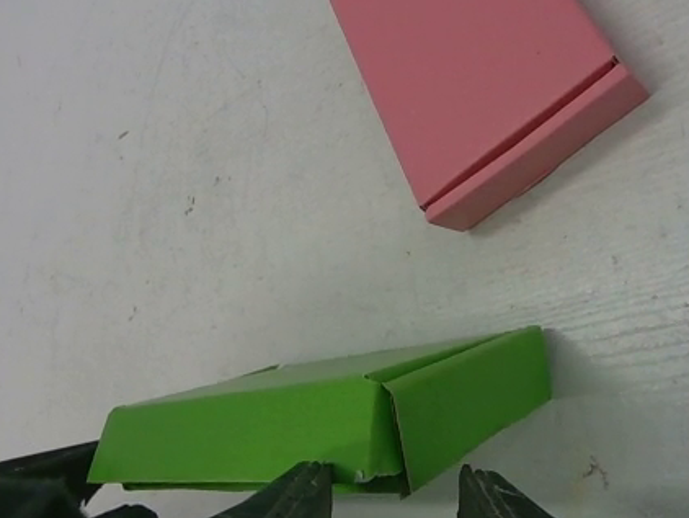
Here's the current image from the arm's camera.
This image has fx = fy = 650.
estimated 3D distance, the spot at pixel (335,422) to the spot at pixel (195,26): 310 mm
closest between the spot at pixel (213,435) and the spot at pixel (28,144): the spot at pixel (213,435)
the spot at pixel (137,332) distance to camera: 376 mm
